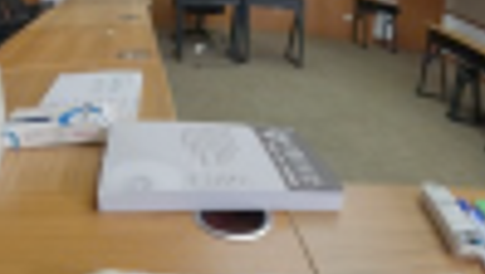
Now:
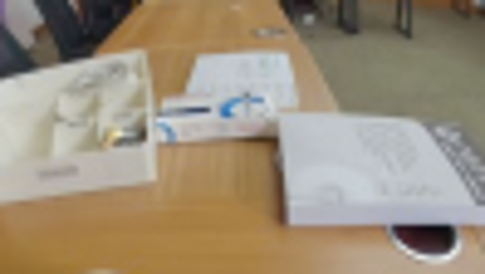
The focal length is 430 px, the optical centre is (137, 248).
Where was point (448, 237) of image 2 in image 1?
[259, 220]
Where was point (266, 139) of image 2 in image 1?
[98, 143]
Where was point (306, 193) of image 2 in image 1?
[116, 183]
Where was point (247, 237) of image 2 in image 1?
[62, 221]
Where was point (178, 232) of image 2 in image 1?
[5, 218]
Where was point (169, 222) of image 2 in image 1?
out of view
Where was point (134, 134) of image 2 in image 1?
out of view
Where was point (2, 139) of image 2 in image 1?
out of view
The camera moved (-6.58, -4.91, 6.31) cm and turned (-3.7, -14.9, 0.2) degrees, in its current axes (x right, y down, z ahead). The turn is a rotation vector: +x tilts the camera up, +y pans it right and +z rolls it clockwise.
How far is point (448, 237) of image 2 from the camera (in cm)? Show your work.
In image 1: (259, 220)
Lens distortion: too large to triangulate
Estimated depth ≈ 34.4 cm
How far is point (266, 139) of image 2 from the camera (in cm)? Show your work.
In image 1: (98, 143)
Lens distortion: too large to triangulate
Estimated depth ≈ 53.6 cm
